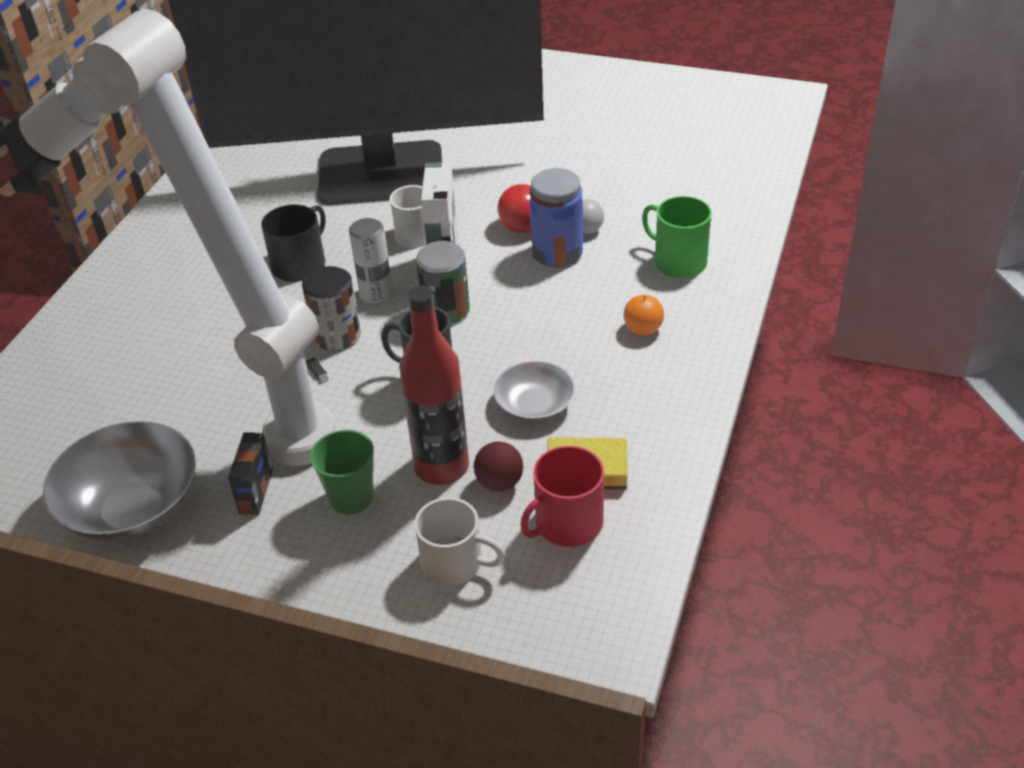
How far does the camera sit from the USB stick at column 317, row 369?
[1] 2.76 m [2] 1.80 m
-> 2
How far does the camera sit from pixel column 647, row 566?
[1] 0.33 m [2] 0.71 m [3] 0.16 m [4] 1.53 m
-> 4
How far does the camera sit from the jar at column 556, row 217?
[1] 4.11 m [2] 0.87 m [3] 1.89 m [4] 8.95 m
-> 3
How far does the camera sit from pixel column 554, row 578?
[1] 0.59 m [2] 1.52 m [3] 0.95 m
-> 2
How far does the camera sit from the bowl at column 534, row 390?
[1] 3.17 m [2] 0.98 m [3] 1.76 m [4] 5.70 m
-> 3
